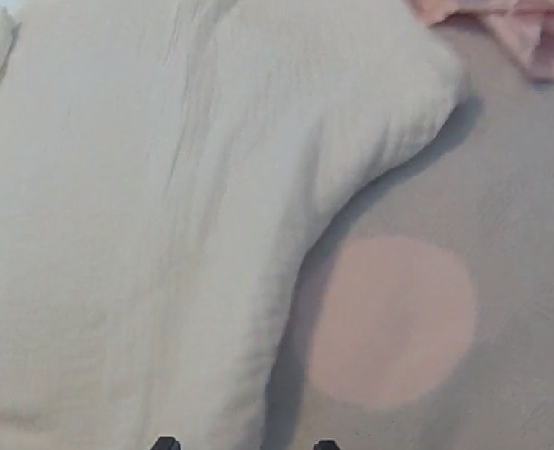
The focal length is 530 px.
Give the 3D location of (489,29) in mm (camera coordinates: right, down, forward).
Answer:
(116, -112, 270)

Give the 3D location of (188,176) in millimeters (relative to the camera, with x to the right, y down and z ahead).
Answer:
(-45, -26, 279)

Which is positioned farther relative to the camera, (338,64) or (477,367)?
(338,64)

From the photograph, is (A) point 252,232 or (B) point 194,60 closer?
(A) point 252,232

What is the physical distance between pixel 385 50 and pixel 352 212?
98 millimetres

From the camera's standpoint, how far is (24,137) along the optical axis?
0.373 meters

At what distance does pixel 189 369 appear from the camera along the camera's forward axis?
198 mm

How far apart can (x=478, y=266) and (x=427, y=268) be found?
0.021 m

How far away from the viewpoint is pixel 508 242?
0.203 meters

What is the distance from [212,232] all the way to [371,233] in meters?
0.070

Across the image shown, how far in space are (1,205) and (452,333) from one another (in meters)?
0.293

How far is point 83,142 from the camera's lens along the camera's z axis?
1.108 ft

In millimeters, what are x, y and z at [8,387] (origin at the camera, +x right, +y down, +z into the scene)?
(-135, 77, 240)

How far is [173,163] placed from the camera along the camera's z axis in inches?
11.45

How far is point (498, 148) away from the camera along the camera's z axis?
0.749 feet

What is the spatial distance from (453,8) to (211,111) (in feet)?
0.487

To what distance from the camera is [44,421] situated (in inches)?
8.68

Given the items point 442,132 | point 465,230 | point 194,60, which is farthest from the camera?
point 194,60

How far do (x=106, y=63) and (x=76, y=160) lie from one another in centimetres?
10.3

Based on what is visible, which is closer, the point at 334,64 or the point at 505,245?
the point at 505,245

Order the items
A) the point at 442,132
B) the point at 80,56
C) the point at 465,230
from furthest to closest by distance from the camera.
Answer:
the point at 80,56 → the point at 442,132 → the point at 465,230

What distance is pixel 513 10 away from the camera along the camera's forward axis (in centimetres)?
23.8

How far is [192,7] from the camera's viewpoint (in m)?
0.392
